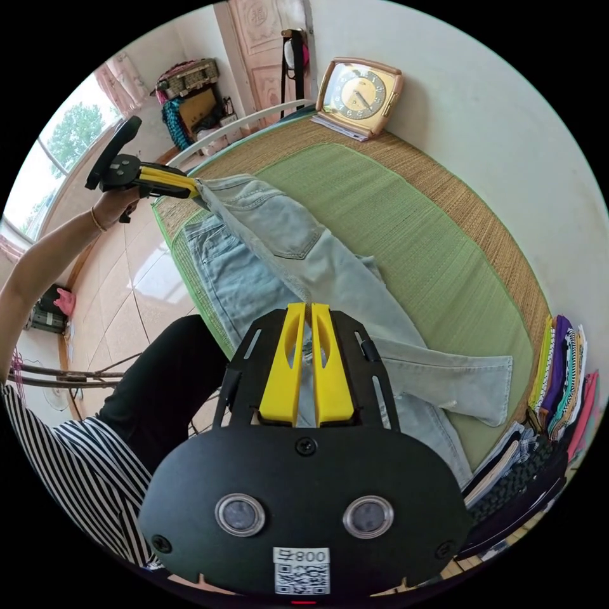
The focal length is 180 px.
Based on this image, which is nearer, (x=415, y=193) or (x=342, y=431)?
(x=342, y=431)

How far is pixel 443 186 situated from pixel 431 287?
480mm

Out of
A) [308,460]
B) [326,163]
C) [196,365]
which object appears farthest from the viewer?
[326,163]

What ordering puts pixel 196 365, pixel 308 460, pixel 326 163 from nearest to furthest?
pixel 308 460 < pixel 196 365 < pixel 326 163

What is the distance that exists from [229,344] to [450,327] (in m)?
0.545

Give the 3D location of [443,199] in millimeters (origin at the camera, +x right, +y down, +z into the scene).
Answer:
(499, -399, 460)

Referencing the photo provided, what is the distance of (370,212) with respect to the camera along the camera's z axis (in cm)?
45.0

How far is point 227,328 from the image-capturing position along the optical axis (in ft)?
1.249

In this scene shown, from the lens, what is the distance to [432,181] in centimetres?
48.1

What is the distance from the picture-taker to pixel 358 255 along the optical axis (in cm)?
41.0

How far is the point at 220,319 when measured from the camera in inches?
15.19

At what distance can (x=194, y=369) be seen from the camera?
348mm

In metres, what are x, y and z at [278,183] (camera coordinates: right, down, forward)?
(-0.096, -0.415, 0.498)

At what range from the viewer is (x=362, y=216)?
0.448 m

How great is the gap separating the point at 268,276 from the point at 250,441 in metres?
0.400

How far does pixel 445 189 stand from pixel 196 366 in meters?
1.001

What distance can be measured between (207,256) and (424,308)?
584 mm

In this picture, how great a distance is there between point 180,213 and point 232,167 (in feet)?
0.904

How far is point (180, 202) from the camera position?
0.517 metres

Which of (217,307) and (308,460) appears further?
(217,307)

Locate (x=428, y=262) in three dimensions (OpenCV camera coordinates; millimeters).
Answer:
(330, -127, 410)

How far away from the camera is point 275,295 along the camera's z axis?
0.406 metres

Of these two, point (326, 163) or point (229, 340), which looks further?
point (326, 163)
